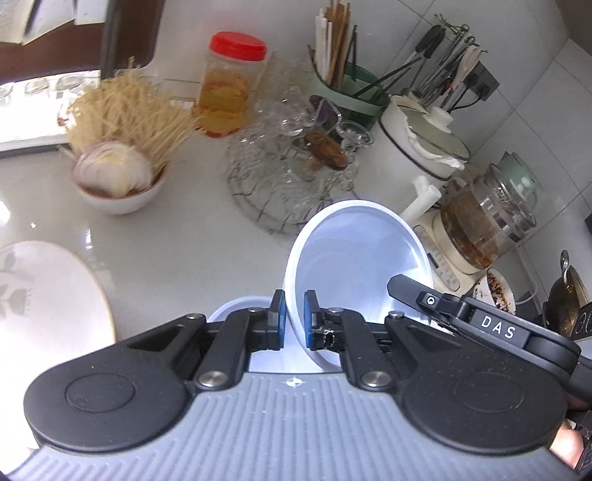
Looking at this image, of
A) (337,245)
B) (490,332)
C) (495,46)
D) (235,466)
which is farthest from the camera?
(495,46)

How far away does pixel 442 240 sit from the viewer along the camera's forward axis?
46.4cm

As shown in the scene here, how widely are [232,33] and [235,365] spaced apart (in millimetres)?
468

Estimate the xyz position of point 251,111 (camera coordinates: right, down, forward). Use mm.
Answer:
(-78, -214, 453)

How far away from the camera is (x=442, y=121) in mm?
395

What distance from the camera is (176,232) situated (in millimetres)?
309

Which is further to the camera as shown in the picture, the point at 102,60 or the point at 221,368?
the point at 102,60

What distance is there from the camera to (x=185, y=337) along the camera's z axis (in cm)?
7.8

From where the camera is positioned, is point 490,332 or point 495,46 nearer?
point 490,332

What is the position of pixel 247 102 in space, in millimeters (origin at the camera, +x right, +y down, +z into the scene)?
(-82, -221, 430)

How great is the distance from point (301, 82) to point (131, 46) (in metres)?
0.286

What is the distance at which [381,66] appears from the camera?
1.665ft

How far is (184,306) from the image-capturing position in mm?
264

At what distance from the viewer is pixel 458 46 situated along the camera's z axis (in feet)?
1.244

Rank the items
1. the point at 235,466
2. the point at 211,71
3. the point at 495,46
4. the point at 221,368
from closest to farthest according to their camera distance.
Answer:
the point at 235,466 → the point at 221,368 → the point at 211,71 → the point at 495,46

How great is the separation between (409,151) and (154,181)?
1.183ft

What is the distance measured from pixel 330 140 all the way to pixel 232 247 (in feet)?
0.566

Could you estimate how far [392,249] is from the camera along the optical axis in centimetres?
20.0

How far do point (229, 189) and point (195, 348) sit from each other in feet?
1.066

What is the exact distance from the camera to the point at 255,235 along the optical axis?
1.171 feet

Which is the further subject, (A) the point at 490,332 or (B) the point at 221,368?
(A) the point at 490,332

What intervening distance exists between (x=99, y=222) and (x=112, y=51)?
0.699 feet

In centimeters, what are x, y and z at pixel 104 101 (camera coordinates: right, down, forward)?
(-20.7, -14.2, 22.1)
